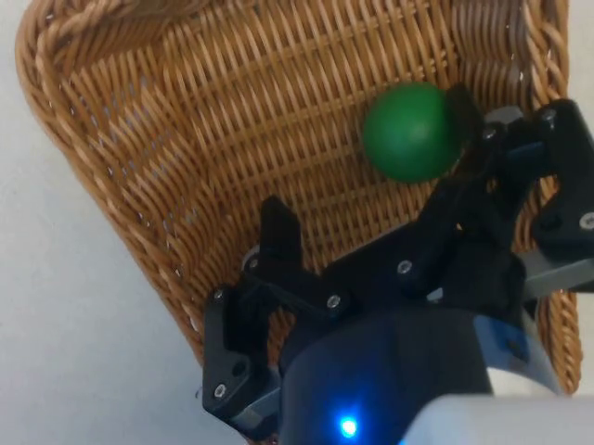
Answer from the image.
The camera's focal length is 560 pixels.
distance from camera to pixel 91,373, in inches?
~15.3in.

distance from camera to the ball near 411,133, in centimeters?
~23.2cm.

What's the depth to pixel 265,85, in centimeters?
~25.4cm.

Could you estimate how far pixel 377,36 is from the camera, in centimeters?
~24.5cm.

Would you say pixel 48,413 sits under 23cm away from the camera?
No.

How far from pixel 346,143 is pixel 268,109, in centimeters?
~4.2cm.

